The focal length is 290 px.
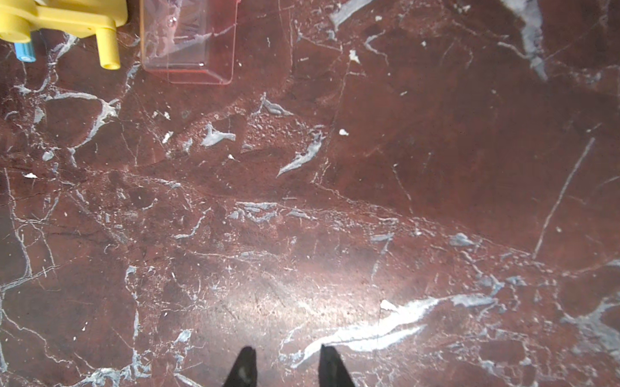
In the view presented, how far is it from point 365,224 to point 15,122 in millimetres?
300

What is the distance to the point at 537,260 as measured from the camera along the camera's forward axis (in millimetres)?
162

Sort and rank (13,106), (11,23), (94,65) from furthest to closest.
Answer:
(13,106), (94,65), (11,23)

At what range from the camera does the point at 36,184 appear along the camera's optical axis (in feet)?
0.750

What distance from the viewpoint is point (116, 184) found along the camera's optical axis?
0.695 feet

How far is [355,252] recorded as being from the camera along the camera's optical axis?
0.180m

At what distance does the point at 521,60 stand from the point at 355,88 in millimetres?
81

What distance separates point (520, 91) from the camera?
15.6cm

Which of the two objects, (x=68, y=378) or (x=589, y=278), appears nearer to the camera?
(x=589, y=278)

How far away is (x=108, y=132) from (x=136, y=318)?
13.9cm

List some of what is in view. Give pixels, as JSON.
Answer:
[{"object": "clear pink-tinted tray", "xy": [189, 19]}]

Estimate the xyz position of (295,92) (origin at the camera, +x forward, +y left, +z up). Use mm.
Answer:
(178, 9, 58)

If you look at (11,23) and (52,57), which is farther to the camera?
(52,57)

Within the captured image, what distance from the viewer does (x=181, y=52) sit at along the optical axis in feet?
0.534

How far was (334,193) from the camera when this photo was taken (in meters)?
0.180

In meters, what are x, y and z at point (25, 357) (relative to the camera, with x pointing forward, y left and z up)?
(0.251, 0.271, -0.146)

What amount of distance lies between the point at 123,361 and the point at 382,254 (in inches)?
8.91

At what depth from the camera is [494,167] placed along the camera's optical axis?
16.2cm
